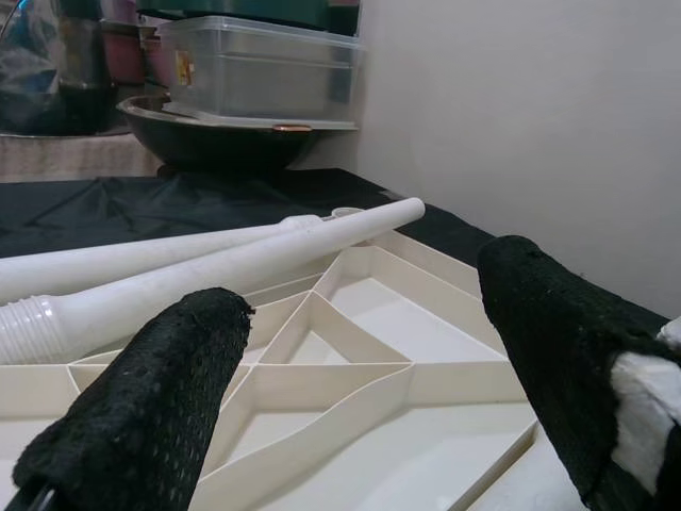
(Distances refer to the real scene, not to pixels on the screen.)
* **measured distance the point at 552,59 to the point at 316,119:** 37.1 cm
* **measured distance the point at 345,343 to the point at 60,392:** 17.1 cm
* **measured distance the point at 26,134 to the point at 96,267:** 67.4 cm
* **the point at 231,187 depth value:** 62.1 cm
